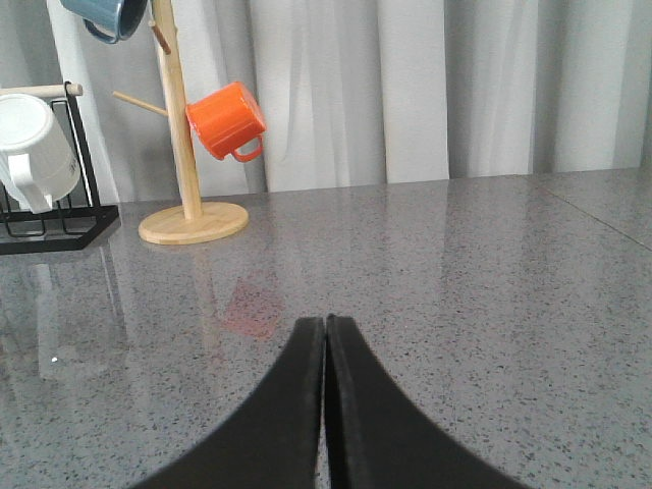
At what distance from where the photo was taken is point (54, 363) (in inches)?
13.96

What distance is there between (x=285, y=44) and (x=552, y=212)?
0.407m

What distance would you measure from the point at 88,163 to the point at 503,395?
549 mm

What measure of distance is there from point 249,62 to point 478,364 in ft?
1.785

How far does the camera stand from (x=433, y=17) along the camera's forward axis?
669mm

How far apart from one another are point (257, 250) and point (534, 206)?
34.6 centimetres

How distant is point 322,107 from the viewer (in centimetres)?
71.9

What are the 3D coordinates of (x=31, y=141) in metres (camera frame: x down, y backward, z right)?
(-0.092, -0.507, -0.292)

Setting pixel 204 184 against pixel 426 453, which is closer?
pixel 426 453

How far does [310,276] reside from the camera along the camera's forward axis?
46.7cm

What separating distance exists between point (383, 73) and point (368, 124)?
0.246 ft

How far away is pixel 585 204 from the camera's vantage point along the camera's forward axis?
2.035 feet

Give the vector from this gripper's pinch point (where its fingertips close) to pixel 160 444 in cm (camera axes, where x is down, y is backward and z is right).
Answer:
(8.3, -15.8, -9.1)

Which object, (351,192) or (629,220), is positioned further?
(351,192)

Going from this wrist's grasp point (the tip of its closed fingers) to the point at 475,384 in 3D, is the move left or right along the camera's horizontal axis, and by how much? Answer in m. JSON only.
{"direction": "right", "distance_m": 0.090}

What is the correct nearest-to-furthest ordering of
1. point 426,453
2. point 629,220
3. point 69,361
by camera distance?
point 426,453 < point 69,361 < point 629,220

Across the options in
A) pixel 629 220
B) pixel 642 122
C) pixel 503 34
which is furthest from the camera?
pixel 642 122

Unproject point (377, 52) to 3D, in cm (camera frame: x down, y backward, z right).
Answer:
(-25.0, -70.0, 7.6)

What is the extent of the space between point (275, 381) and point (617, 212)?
2.020 feet

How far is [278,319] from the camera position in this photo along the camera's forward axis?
15.53 inches

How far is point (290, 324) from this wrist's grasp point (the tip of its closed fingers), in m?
0.273

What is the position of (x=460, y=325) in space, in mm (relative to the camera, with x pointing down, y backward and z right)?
(69, -373, 103)

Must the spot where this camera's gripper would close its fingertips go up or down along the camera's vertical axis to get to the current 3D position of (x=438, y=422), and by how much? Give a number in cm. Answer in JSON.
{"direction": "down", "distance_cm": 7.3}

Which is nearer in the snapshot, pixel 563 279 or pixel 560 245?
pixel 563 279

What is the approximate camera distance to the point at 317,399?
8.3 centimetres

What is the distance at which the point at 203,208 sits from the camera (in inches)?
25.45

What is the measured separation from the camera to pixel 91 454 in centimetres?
27.0
